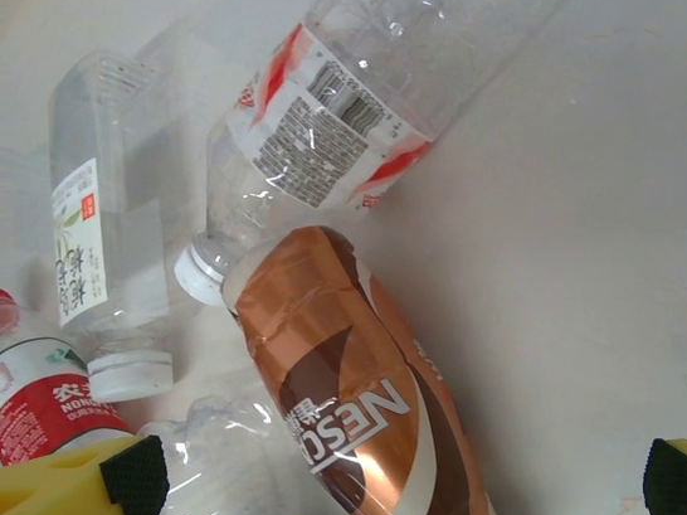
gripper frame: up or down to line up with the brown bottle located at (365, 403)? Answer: down
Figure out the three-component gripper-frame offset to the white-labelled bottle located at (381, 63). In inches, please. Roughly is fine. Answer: 0 to the left; 3 up; 4 forward
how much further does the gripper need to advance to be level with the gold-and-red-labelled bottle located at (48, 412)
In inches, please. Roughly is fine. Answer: 5
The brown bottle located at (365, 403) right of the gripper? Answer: No.
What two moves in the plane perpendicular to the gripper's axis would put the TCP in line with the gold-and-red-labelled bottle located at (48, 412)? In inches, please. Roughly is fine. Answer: 7 to the left; 4 down
